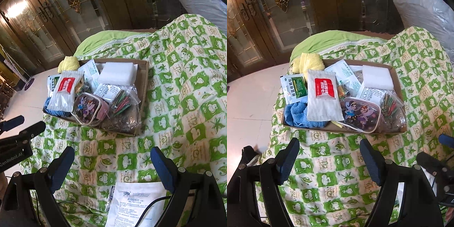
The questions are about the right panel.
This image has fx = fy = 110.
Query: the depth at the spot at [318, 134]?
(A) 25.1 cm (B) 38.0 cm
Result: (A) 25.1 cm
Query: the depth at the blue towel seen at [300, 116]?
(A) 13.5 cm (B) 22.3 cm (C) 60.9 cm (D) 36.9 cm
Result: (B) 22.3 cm
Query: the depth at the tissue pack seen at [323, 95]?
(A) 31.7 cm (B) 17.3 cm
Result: (B) 17.3 cm
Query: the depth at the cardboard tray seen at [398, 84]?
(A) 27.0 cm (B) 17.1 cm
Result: (A) 27.0 cm
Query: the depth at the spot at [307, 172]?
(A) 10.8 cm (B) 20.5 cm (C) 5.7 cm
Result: (B) 20.5 cm
